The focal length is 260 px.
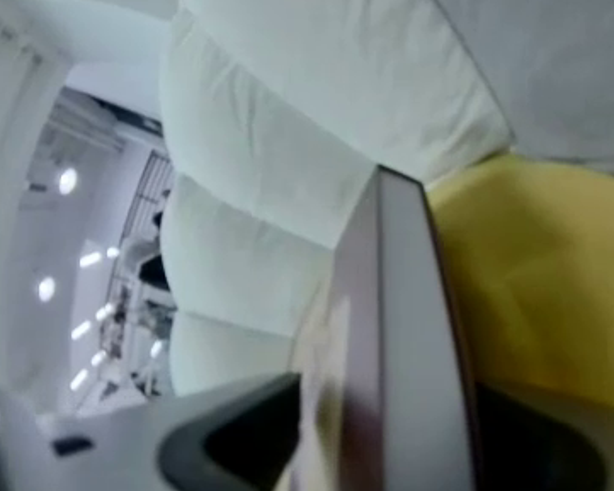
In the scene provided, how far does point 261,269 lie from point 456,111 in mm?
277

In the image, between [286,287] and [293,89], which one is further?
[286,287]

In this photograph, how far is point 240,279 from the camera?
13.41 inches

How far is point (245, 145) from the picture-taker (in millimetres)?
255

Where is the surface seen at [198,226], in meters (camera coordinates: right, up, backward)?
(-0.152, 0.026, -0.359)

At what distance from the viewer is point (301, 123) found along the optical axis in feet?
0.74

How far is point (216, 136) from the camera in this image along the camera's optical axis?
0.851 ft

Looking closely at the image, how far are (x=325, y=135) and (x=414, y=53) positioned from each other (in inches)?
4.11

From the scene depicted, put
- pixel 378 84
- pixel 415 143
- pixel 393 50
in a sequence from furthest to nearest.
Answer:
1. pixel 415 143
2. pixel 378 84
3. pixel 393 50

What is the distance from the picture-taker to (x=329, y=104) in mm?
193

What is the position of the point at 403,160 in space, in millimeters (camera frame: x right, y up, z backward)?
(82, 76, -207)

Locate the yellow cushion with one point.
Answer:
(601, 286)

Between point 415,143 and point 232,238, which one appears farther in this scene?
point 232,238

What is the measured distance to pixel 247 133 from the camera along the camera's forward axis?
0.25 metres

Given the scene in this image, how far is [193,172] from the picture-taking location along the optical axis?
0.991ft

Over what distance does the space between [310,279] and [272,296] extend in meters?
0.05

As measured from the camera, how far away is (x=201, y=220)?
0.36m

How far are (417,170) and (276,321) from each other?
0.25 metres
